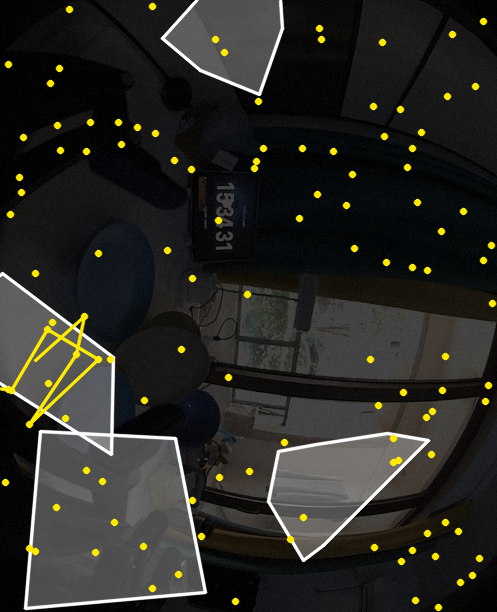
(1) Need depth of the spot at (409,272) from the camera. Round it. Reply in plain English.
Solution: I'd estimate 20 inches.
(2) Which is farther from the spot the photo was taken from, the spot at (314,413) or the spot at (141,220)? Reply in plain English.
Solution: The spot at (314,413) is further away.
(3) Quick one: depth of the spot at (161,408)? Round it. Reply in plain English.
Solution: Roughly 4 inches.
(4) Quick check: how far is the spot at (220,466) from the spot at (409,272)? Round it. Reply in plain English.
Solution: Roughly 103 inches in a straight line.
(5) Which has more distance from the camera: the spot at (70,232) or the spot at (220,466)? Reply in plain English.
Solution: Probably the spot at (220,466).
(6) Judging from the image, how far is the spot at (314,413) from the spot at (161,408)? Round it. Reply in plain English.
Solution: My estimate is 104 inches.
